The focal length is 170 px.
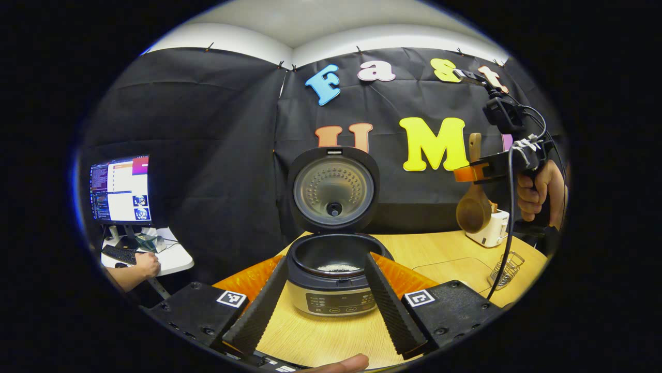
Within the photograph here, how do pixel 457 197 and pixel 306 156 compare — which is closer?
pixel 306 156

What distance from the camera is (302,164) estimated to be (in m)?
0.35

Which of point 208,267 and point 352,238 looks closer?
point 352,238

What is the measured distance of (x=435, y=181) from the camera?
0.62 meters

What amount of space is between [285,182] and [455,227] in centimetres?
96.9

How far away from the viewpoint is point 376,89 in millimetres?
696

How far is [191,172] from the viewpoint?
579 mm

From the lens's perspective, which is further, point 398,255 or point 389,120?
point 389,120

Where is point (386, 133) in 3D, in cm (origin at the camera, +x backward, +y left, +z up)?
(-70.5, -26.7, 29.0)

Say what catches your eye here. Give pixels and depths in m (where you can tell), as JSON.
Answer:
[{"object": "monitor", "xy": [120, 189]}, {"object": "wooden spoon", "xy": [473, 207]}, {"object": "white toaster", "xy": [489, 228]}, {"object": "keyboard", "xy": [119, 254]}, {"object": "rice cooker", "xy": [331, 298], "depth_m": 0.191}, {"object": "wire chopstick holder", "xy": [509, 267]}]

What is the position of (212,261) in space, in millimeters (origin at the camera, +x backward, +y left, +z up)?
(-644, 653, -461)

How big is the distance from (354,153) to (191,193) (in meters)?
0.78

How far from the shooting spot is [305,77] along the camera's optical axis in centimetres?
88.1

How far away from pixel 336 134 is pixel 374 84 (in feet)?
1.31

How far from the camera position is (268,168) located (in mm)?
935

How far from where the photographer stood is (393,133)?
69.0 cm

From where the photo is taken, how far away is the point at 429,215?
64.8cm

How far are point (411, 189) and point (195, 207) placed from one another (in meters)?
1.04
